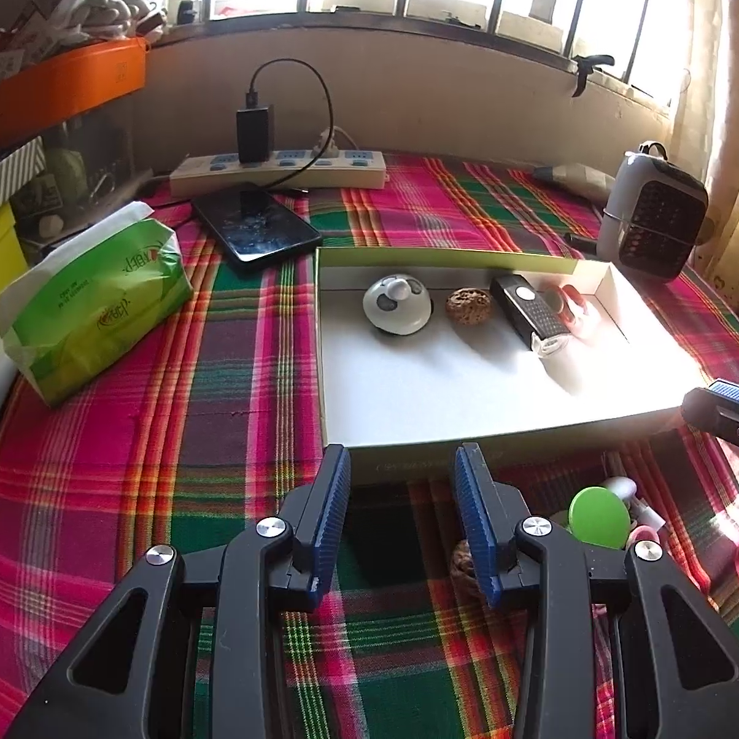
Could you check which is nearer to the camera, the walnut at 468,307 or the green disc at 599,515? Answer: The green disc.
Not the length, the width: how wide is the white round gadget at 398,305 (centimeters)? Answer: 4.3cm.
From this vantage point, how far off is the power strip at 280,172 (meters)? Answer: 0.361m.
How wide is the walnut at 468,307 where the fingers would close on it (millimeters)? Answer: 30mm.
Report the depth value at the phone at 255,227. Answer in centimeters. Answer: 29.3cm.
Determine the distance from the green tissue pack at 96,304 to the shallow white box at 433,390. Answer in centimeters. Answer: 21.3cm.
